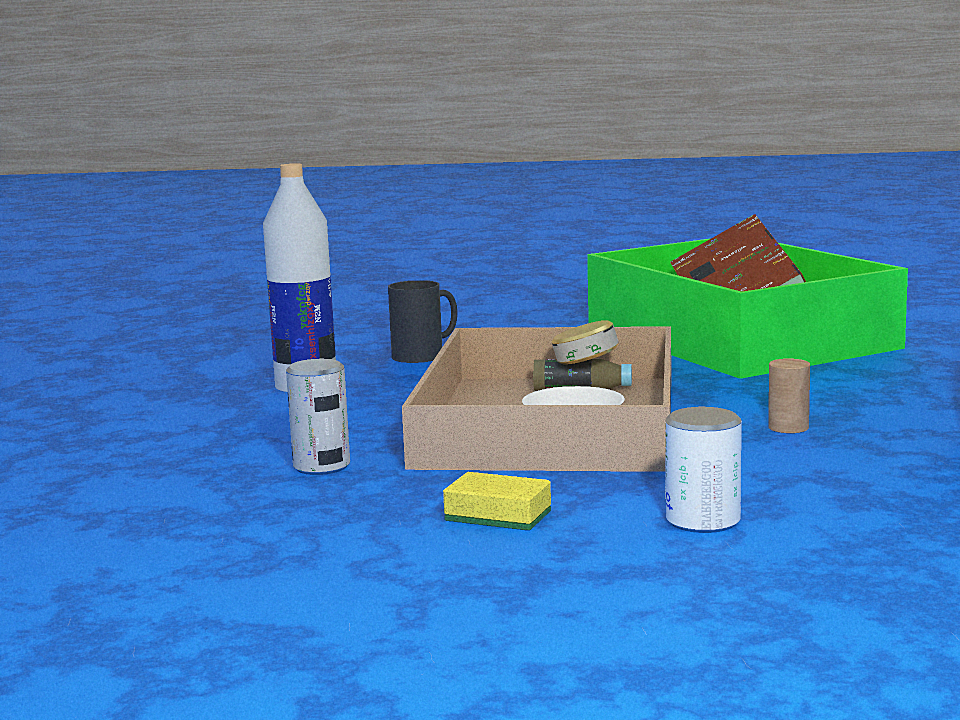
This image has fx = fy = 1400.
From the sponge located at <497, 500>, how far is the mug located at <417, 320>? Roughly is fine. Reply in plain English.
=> 0.7 m
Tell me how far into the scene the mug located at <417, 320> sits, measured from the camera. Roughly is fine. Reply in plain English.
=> It's roughly 2.1 m from the lens.
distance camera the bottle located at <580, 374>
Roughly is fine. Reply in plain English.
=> It's roughly 1.9 m from the lens.
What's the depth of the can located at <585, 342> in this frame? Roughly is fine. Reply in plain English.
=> 1.8 m from the camera.
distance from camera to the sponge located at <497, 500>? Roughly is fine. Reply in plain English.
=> Roughly 1.4 m.
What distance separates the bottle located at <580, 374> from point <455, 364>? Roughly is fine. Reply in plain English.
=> They're about 0.2 m apart.
